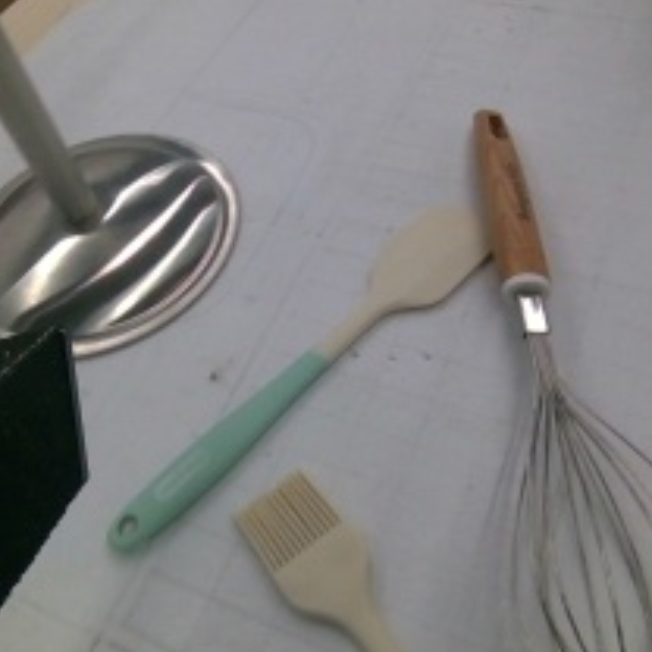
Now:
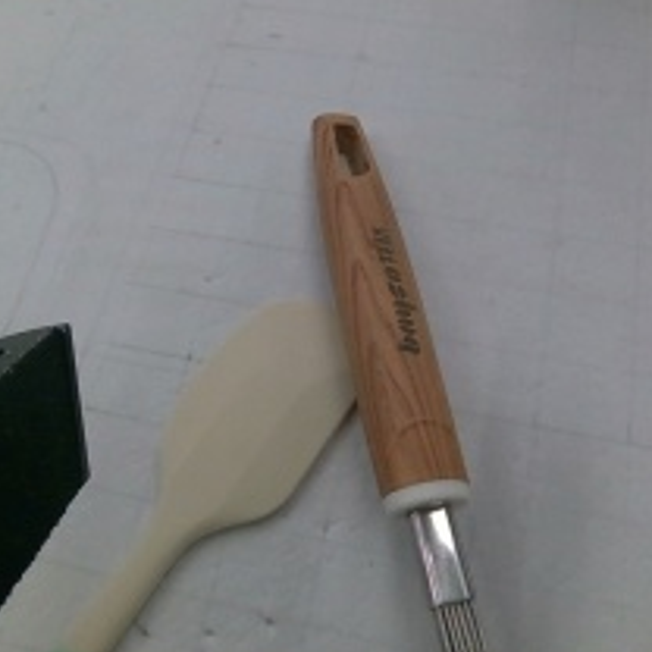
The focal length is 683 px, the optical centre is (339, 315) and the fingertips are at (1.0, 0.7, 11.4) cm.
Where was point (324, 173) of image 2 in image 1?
[479, 139]
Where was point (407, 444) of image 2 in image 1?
[519, 257]
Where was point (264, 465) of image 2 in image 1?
[431, 282]
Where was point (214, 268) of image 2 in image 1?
[407, 187]
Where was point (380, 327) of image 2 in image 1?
[508, 206]
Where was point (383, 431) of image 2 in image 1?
[506, 252]
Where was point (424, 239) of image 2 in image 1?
[537, 182]
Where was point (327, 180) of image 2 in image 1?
[481, 141]
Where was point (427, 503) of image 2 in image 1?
[528, 285]
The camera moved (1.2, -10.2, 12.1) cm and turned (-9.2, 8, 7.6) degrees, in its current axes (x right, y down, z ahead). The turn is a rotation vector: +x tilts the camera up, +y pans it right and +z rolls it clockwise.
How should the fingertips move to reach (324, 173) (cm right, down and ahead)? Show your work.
In image 1: (479, 139)
Lens distortion: small
With the camera's turn undone = (479, 139) rotated by (9.2, -8, -7.6) degrees = (354, 8)
Parallax in y = 8 - 173 = -165 px
Pixels from centre = 8 - 315 = -307 px
Depth = (focal length · move down - pixels from centre · move ahead) / parallax = (683 · (-10.2) - (-307) · 12.1) / (-165) = (-6966.6 - (-3714.7)) / (-165) = -3251.9 / (-165) = 19.7 cm
Right of the camera = (x - centre x) · depth / focal length = (324 - 339) · 19.7 / 683 = -0.4 cm
Down from the camera = (y - centre y) · depth / focal length = (173 - 315) · 19.7 / 683 = -4.1 cm
Offset = (right, down, depth) - fingertips = (-0.4, -4.1, 19.7) - (1.0, 0.7, 11.4) = (-1.4, -4.8, 8.3) cm
Between the fingers? no
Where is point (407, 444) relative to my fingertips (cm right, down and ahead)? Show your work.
In image 1: (519, 257)
Lens distortion: small
With the camera's turn undone = (519, 257) rotated by (9.2, -8, -7.6) degrees = (407, 130)
Parallax in y = 130 - 444 = -314 px
Pixels from centre = 130 - 315 = -185 px
Depth = (focal length · move down - pixels from centre · move ahead) / parallax = (683 · (-10.2) - (-185) · 12.1) / (-314) = (-6966.6 - (-2238.5)) / (-314) = -4728.1 / (-314) = 15.1 cm
Right of the camera = (x - centre x) · depth / focal length = (407 - 339) · 15.1 / 683 = 1.5 cm
Down from the camera = (y - centre y) · depth / focal length = (444 - 315) · 15.1 / 683 = 2.9 cm
Offset = (right, down, depth) - fingertips = (1.5, 2.9, 15.1) - (1.0, 0.7, 11.4) = (0.5, 2.2, 3.7) cm
Between the fingers? no
